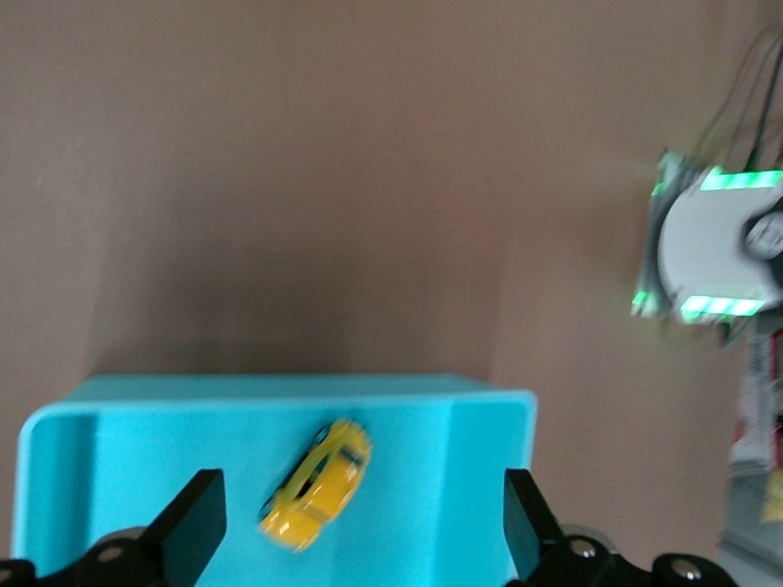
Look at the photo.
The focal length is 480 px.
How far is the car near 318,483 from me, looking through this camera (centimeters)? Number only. 34.5
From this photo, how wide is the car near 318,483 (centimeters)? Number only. 4.7
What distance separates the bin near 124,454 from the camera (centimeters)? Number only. 32.9
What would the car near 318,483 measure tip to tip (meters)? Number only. 0.103
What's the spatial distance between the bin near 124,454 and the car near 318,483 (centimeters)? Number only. 13.7
